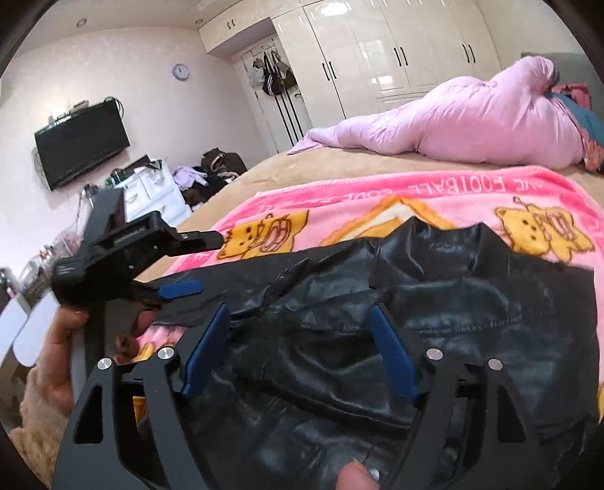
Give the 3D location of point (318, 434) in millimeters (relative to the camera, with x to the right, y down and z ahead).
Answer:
(15, 160, 150)

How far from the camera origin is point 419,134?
2.114 feet

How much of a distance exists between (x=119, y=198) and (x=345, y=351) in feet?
0.88

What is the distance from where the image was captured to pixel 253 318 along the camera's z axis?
11.59 inches

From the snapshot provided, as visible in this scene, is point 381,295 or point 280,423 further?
point 381,295

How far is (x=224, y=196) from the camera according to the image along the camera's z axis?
3.341 ft

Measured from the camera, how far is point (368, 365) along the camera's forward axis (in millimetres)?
191

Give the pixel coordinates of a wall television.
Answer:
(81, 143)

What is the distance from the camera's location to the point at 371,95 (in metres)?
1.98

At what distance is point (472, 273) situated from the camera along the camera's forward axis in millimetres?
216

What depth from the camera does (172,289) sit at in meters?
0.25

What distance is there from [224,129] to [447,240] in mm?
2881

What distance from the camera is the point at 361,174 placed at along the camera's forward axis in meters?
0.73

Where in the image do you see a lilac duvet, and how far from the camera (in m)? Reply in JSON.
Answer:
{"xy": [472, 121], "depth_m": 0.450}

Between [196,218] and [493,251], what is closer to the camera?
[493,251]

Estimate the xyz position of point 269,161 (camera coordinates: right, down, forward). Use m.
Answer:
(-0.207, -0.580, 1.467)

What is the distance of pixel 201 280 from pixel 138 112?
207.2cm

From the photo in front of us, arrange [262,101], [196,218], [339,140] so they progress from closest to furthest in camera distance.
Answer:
[196,218], [339,140], [262,101]

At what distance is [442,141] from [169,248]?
2.575 feet
